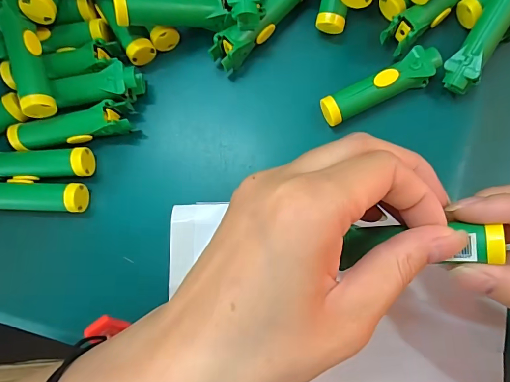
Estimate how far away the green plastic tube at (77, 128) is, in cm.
24.5
